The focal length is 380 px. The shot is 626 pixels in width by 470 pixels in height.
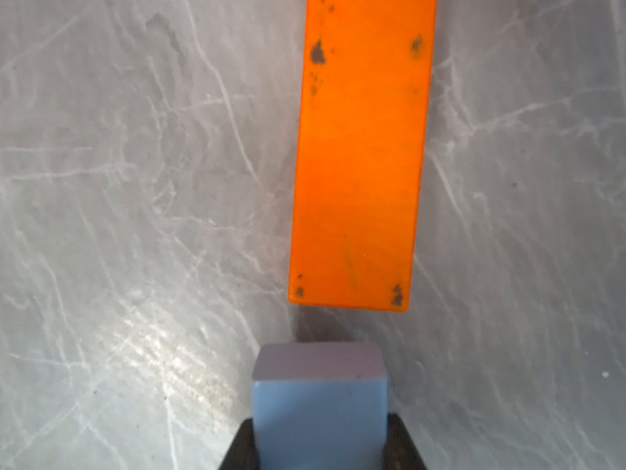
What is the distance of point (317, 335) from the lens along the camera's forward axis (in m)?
0.106

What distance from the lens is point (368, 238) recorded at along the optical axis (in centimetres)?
8.8

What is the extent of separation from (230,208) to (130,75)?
41mm

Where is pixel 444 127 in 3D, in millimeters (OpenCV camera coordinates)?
(35, -27, 98)

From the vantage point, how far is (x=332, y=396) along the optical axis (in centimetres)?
8.0

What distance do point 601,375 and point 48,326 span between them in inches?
6.10

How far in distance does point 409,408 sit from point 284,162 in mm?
73

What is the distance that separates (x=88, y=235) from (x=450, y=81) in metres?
0.104

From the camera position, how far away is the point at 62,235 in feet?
0.345

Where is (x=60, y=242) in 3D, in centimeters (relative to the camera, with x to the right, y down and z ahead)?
(-6.8, 0.2, 10.5)

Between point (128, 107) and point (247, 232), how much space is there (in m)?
0.043

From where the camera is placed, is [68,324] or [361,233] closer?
[361,233]

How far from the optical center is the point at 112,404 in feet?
0.364

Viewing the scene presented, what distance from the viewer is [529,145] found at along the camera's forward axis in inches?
3.86

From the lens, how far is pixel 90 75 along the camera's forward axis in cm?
10.0

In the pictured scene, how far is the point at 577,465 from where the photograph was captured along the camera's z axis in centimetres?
10.9

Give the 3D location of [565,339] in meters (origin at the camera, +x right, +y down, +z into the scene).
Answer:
(0.070, 0.027, 0.104)

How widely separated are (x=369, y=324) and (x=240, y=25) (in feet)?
0.266

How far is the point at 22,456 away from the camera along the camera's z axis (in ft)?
0.373
